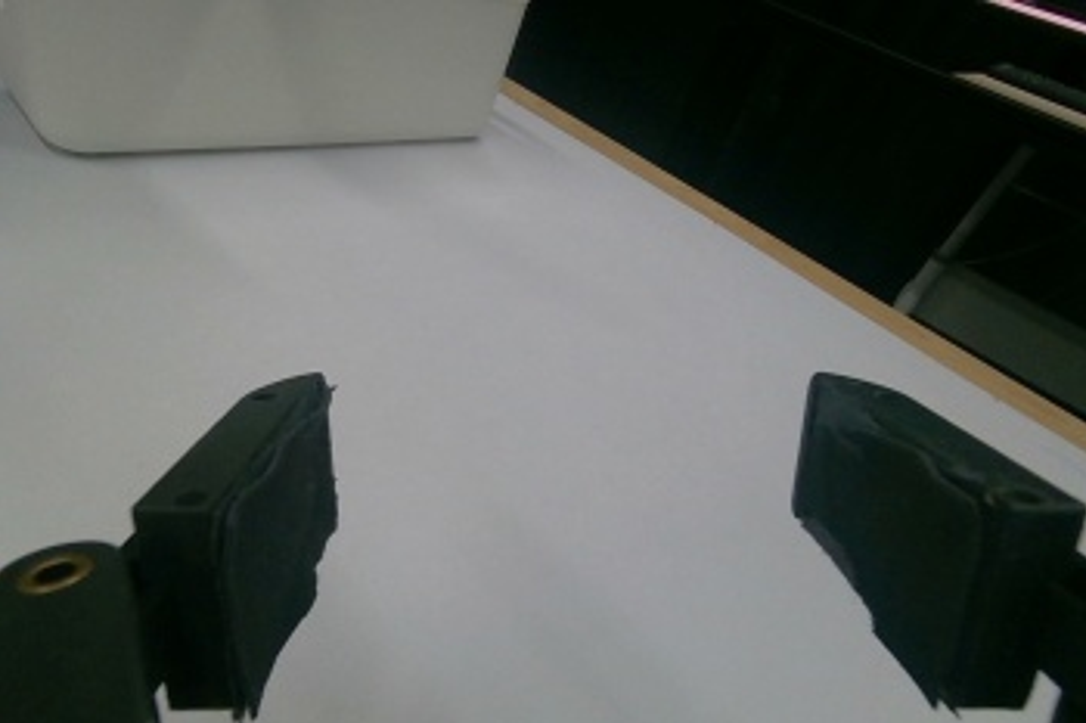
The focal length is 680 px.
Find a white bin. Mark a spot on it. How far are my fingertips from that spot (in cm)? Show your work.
Where the fingertips would meet: at (557, 411), depth: about 11.2 cm
White bin: at (134, 72), depth: about 29.6 cm
Forward = object depth - fingertip depth = 29.6 - 11.2 = 18.4 cm
Right of the fingertips: about -17.2 cm
Down from the fingertips: about -13.9 cm
Distance = sqrt(forward^2 + right^2 + down^2) = sqrt(18.4^2 + (-17.2)^2 + (-13.9)^2) = 28.8 cm
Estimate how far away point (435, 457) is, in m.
0.228
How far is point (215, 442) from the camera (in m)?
0.078
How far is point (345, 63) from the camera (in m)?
0.356
